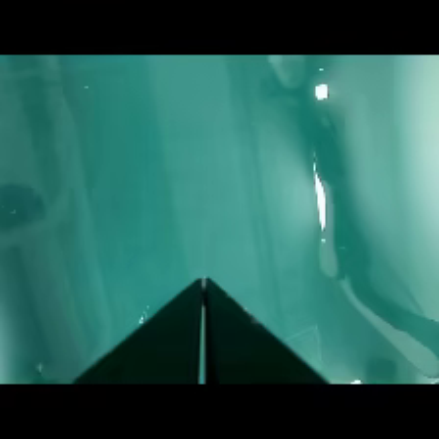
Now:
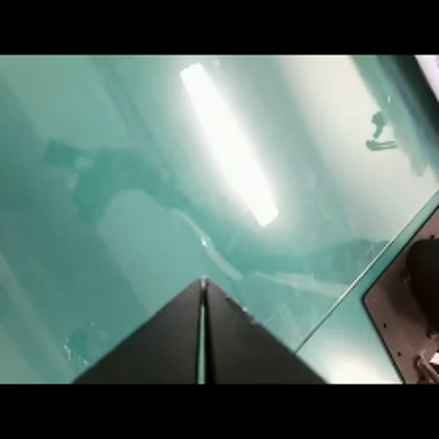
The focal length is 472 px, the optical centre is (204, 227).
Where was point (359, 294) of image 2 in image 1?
out of view
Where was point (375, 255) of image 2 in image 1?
out of view
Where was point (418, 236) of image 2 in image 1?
out of view
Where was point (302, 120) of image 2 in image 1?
out of view
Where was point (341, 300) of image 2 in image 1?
out of view
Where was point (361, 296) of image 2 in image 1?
out of view
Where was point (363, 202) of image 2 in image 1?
out of view
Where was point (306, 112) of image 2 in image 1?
out of view
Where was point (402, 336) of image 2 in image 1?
out of view
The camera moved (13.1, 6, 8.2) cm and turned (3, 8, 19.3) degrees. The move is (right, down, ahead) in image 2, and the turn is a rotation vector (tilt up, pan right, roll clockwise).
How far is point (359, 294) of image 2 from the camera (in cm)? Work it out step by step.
Same point in image 1: out of view, so can't triangulate
Depth by eye ≈ 63.7 cm
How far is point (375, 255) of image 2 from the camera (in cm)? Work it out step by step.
Same point in image 1: out of view, so can't triangulate
Depth by eye ≈ 66.3 cm
